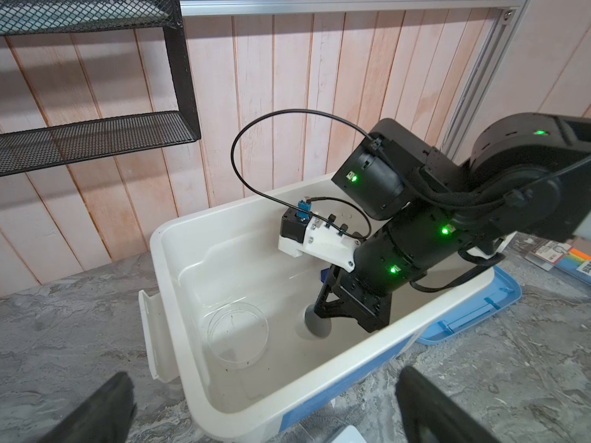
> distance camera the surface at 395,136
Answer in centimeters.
Maybe 23 centimeters.
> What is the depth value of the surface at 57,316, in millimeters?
Maybe 386 millimeters.
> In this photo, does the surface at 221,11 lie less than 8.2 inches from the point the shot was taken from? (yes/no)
no
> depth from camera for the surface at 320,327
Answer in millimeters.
Its depth is about 385 millimeters.
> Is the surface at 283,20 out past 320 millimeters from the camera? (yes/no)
yes
